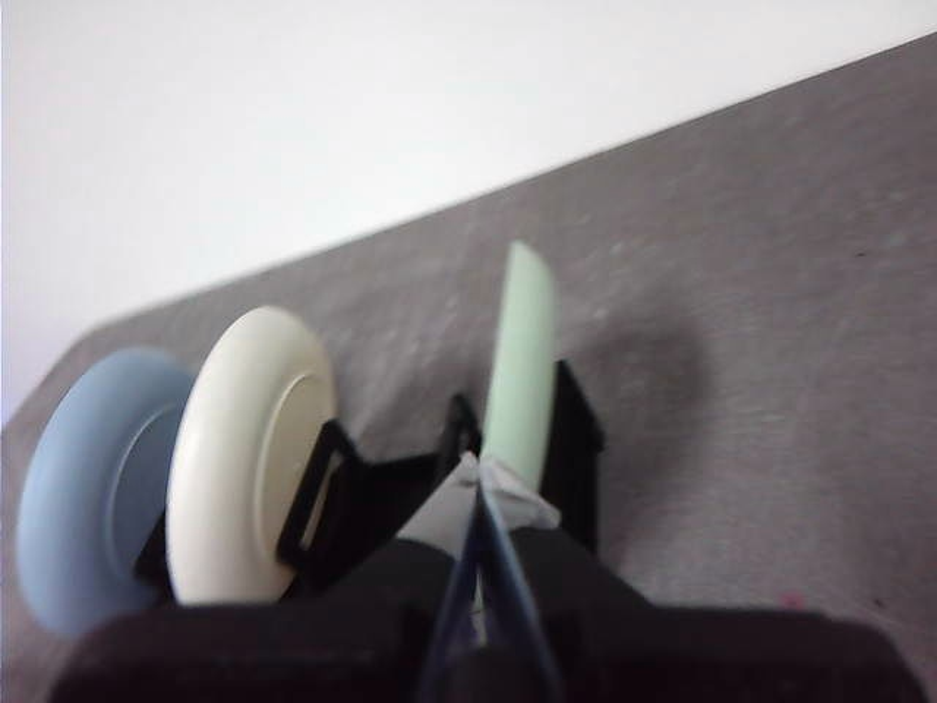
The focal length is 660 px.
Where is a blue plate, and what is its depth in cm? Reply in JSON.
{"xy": [92, 504], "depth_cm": 39.4}
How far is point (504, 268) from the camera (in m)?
0.654
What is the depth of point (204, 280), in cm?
93.3
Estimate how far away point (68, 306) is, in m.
0.997
